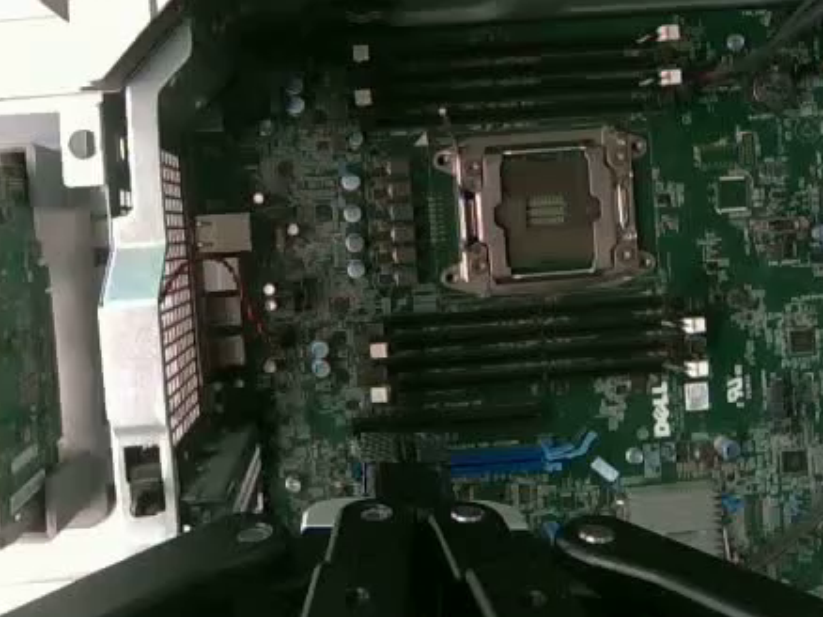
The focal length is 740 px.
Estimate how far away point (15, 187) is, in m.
0.319
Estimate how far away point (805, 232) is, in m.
0.355
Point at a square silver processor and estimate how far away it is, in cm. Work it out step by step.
Location: (545, 211)
Edge pixels: (458, 217), (633, 206)
Size in the image = √((633 − 458)² + (217 − 206)²) = 175 px
Physical size ≈ 8.4 cm
Distance from the camera = focal length × physical size / size in the image = 740 × 8.4 / 175 = 35.5 cm
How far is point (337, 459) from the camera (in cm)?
35.6
